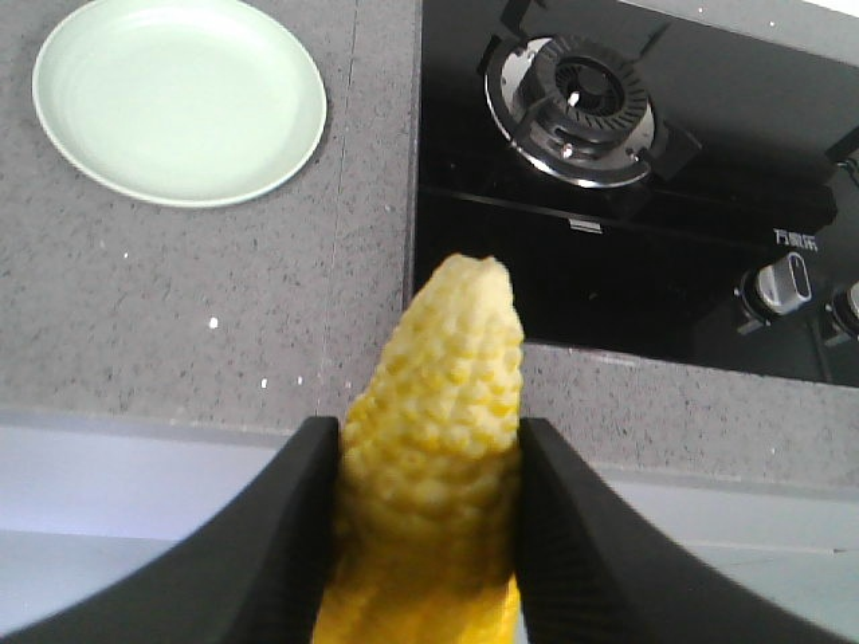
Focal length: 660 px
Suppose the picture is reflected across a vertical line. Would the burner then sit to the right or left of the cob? left
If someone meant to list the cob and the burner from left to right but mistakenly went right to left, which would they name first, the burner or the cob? the burner
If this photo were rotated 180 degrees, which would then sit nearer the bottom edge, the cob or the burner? the burner
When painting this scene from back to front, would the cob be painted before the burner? no
